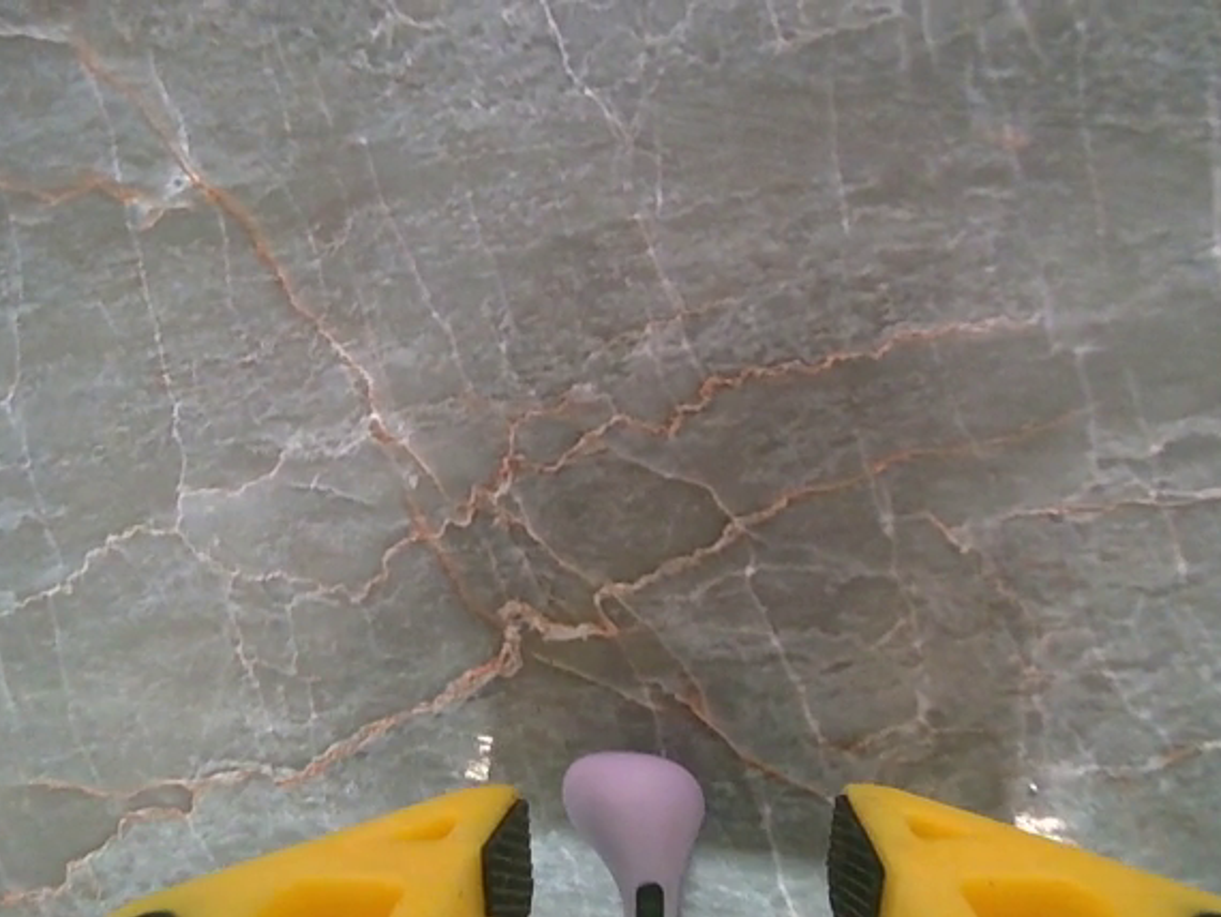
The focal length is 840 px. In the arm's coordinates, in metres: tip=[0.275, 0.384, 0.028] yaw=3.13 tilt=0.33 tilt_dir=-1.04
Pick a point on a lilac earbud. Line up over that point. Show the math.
Lilac earbud: pixel (637, 804)
Going straight down, the gripper lands at: (685, 806)
Gap right in the image ≈ -0.005 m
Gap up in the image ≈ 0.000 m
Image right, in the arm's axes = (cos(yaw), sin(yaw)) = (cos(3.13), sin(3.13)) = (-1.000, 0.012)
Image up, in the arm's axes = (-sin(yaw), cos(yaw)) = (-0.012, -1.000)
Move = gap right · image right + gap up · image up = -0.005 · (-1.000, 0.012) + 0.000 · (-0.012, -1.000) = (0.005, 0.000) m
New position = tip + move = (0.275, 0.384) + (0.005, 0.000) = (0.280, 0.384) m
Length of the move = √(0.005² + 0.000²) = 0.005 m
Lined up before moving (within 0.02 m)? 0.005 < 0.02, so yes
